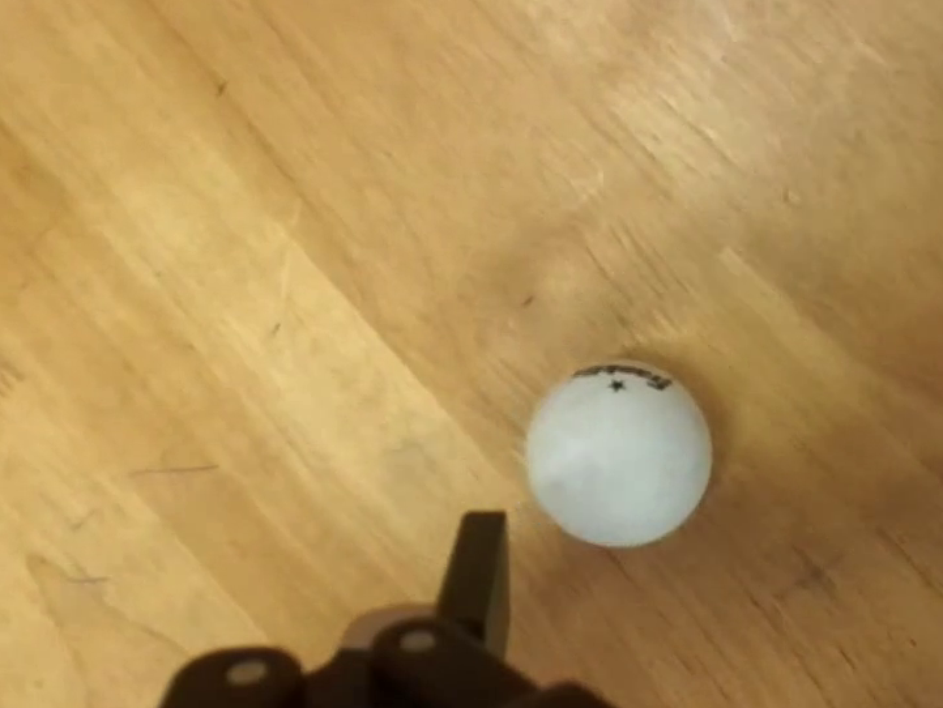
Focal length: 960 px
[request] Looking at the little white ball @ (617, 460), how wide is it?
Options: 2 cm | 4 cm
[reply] 4 cm
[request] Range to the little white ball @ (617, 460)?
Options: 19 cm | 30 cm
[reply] 19 cm
